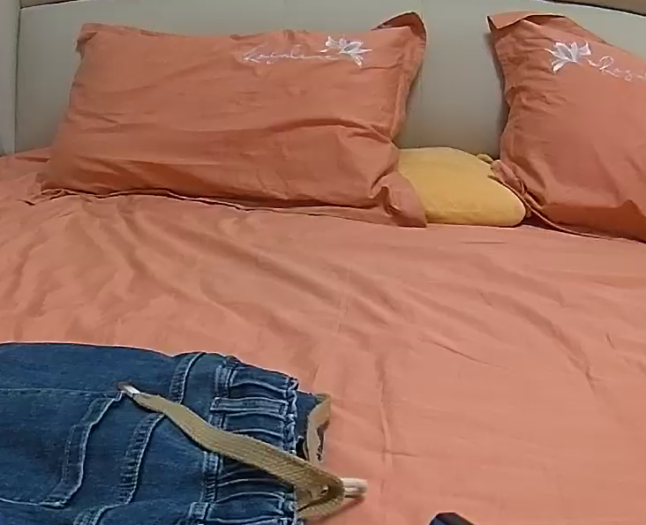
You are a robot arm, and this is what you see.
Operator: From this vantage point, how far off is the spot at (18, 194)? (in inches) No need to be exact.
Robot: 46 inches.
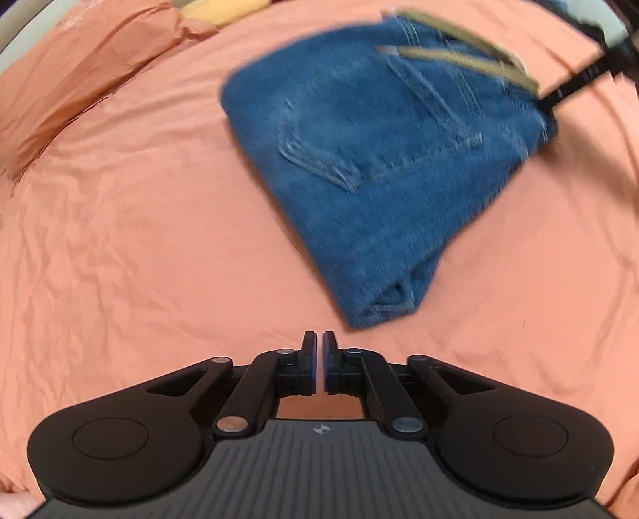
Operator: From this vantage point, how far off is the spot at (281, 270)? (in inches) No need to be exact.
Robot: 9 inches.
